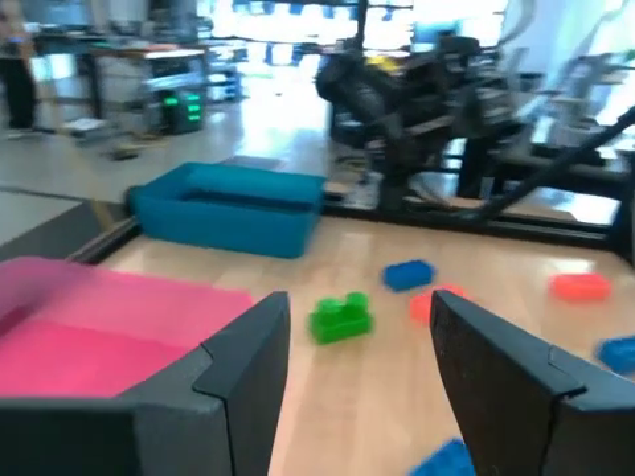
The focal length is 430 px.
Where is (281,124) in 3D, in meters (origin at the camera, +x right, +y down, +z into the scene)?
(-0.414, -1.281, 4.876)

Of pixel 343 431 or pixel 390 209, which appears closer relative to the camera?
pixel 343 431

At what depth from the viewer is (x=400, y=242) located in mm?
668

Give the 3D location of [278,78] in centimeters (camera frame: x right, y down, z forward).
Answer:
(-42.0, -170.8, 460.6)

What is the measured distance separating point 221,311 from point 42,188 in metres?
3.287

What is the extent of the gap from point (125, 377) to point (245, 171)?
1.433 feet

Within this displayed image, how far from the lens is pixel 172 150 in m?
4.132

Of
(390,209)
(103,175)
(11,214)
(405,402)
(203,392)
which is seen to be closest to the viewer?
(203,392)

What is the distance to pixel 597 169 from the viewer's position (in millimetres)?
867

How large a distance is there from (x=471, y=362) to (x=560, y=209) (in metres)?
0.862

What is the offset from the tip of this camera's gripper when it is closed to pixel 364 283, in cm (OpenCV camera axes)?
(5.0, 3.9, 44.2)

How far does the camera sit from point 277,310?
0.307ft

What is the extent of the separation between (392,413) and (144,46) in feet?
15.987

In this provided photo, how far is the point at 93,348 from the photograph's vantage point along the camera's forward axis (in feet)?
1.344

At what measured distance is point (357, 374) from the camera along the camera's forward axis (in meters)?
0.398

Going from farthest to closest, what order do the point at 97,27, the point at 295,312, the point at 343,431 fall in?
1. the point at 97,27
2. the point at 295,312
3. the point at 343,431

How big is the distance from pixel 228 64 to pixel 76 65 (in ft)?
4.978

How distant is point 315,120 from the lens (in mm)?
4718

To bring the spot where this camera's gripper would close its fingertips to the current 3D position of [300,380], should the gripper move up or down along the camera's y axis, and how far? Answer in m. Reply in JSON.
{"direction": "down", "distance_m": 0.109}

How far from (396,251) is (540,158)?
0.509 meters

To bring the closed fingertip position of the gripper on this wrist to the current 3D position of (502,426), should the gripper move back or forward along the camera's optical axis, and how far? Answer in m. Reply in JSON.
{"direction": "back", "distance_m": 0.039}

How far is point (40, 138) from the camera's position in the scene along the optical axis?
4.282 m

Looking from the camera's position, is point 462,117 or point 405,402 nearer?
point 405,402

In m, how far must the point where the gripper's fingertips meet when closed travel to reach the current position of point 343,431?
0.267

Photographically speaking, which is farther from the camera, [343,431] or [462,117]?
[462,117]

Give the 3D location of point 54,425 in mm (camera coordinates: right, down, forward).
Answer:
(-22, 16, 35)

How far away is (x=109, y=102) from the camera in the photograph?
4.524 meters
